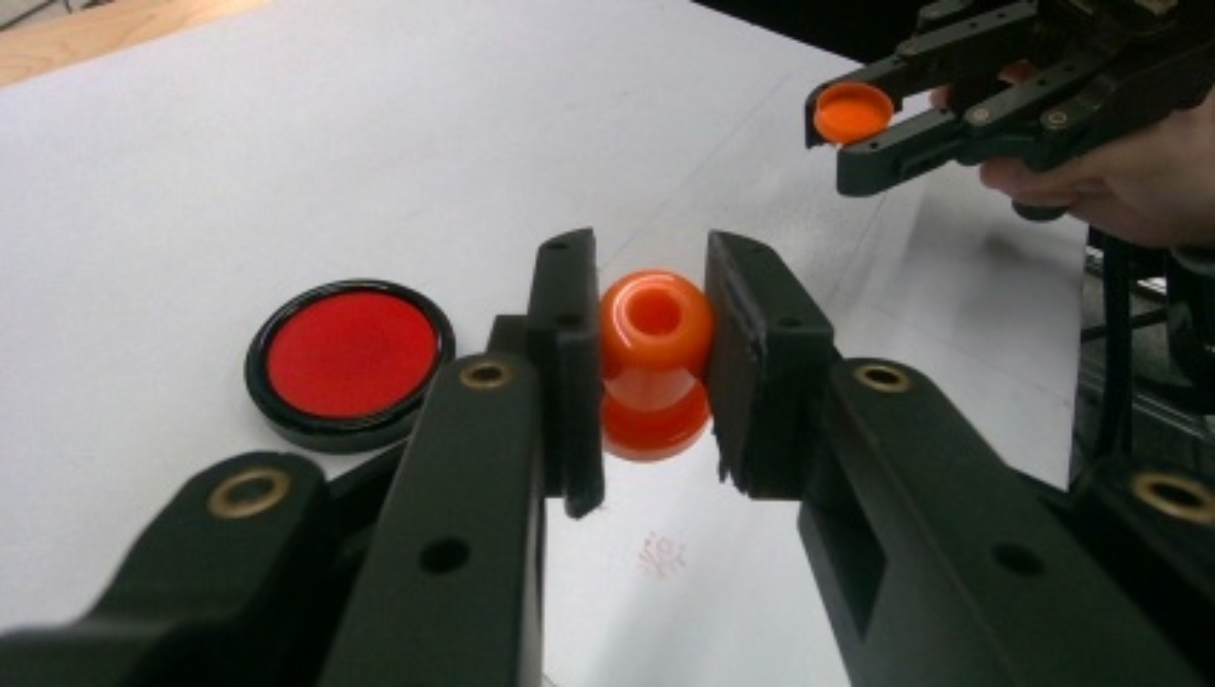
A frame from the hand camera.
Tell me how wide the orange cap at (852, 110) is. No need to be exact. I'd say 1 inch.
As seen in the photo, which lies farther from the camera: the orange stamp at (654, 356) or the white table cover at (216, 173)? the white table cover
